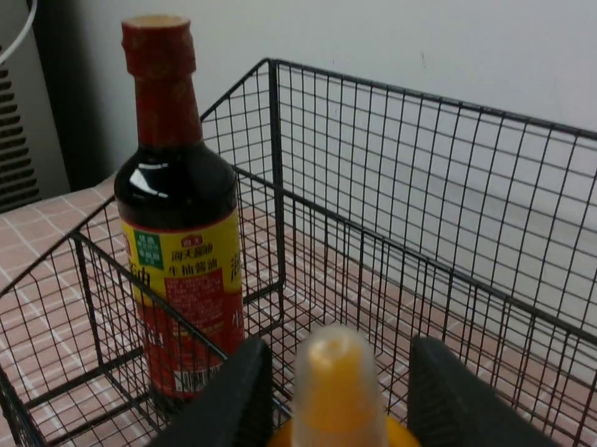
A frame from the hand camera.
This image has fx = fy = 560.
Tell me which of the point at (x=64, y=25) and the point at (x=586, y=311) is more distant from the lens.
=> the point at (x=64, y=25)
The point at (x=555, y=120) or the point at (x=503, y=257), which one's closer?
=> the point at (x=555, y=120)
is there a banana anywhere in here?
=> no, there's no banana in view.
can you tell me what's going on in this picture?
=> a dark sauce bottle with a red top and a red and yellow label stands by black wire mesh, with a blurry dark gripper and a pale, orange-tinted object in the foreground.
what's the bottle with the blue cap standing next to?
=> its cap is red, and it's by black wire mesh
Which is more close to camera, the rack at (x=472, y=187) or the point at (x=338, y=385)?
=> the point at (x=338, y=385)
